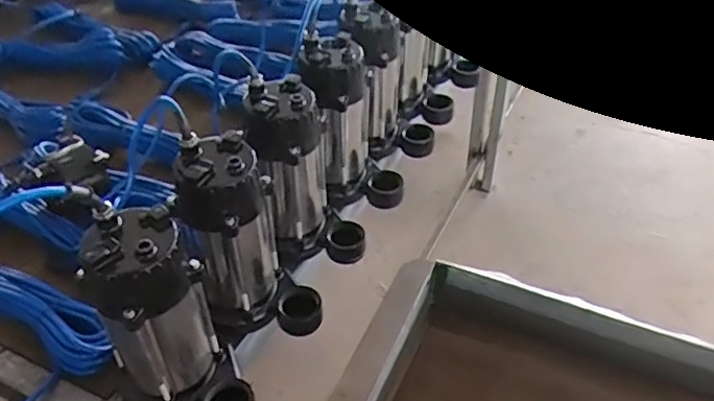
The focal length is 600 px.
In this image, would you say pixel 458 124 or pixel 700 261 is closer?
pixel 700 261

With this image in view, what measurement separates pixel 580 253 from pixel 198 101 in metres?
1.430

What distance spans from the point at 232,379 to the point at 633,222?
188.0cm

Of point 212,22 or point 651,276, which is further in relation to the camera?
point 651,276

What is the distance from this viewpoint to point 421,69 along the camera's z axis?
107.8 cm

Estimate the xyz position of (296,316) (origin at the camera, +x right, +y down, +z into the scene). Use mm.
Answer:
(-73, 141, 728)

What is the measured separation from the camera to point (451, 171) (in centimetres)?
226.2

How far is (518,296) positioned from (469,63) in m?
0.561

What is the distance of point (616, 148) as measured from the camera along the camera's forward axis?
243.6cm

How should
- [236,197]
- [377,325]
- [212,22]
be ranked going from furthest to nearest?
[212,22]
[377,325]
[236,197]

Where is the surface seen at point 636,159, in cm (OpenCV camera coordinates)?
(111.7, -16.5, 240.6)

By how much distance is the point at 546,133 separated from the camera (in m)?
2.464

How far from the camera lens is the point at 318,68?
77.8 centimetres

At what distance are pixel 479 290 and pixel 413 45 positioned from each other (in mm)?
438

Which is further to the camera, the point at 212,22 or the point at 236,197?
the point at 212,22

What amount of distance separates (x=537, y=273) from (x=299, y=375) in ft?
2.719

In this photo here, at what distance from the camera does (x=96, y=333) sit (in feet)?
2.284

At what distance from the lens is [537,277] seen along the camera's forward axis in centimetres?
194.2

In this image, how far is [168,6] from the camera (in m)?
1.394

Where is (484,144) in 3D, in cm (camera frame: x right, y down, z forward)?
(44.4, -19.4, 208.9)

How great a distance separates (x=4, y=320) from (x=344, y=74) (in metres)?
0.538

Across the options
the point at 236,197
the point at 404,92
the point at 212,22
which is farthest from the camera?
the point at 212,22

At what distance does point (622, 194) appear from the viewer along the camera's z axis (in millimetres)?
2265
